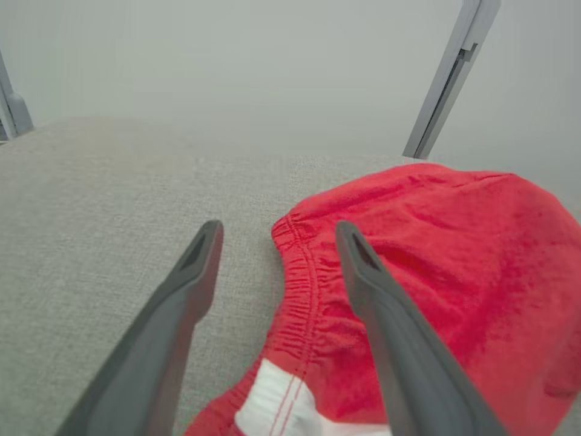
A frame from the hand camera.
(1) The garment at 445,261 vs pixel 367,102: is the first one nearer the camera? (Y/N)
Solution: Y
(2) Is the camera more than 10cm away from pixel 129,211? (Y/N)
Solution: Y
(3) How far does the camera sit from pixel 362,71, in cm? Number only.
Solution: 60
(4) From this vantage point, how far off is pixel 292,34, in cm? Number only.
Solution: 57
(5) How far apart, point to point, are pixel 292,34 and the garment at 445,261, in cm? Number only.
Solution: 56
